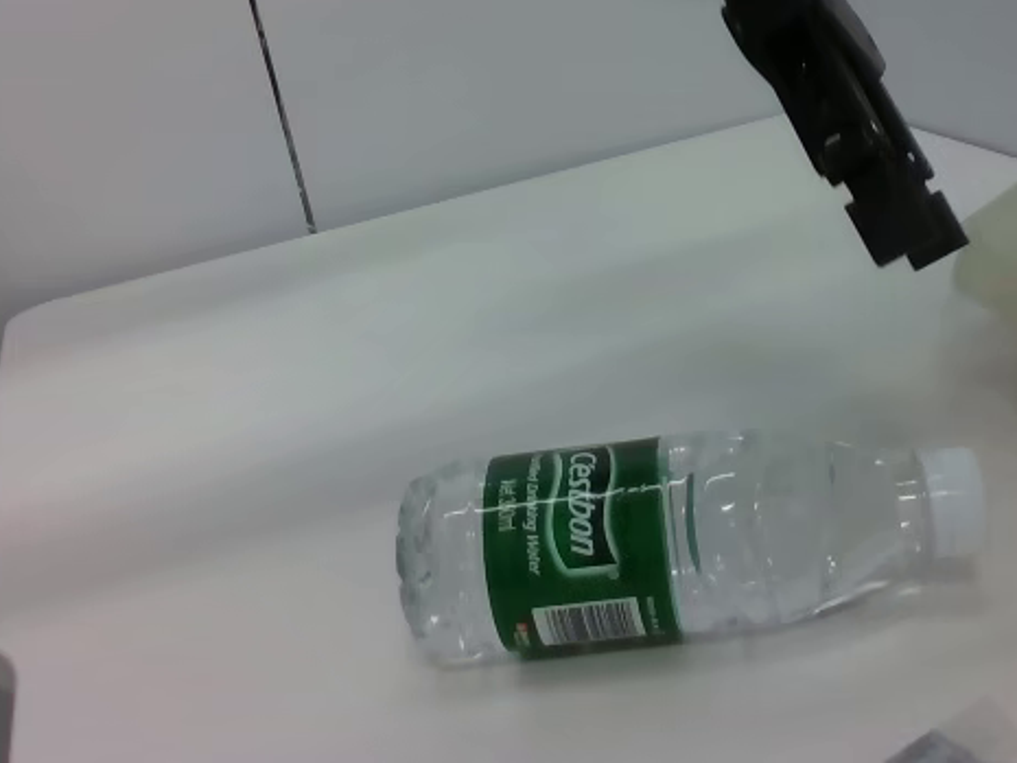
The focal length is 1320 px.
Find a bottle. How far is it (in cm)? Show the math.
Pixel: (547, 554)
Edge pixels: (400, 571), (982, 502)
Span in pixels = √((982 − 400)² + (571 − 502)²) = 586 px
Actual span ≈ 17.6 cm
Depth = focal length × actual span / span in pixels = 1320 × 17.6 / 586 = 39.6 cm
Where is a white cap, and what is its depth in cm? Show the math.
Pixel: (950, 468)
Edge pixels: (947, 449), (964, 557)
Span in pixels = √((964 − 947)² + (557 − 449)²) = 109 px
Actual span ≈ 3.3 cm
Depth = focal length × actual span / span in pixels = 1320 × 3.3 / 109 = 40.0 cm
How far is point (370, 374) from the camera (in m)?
0.66
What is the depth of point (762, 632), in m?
0.41
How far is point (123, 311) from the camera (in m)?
0.81
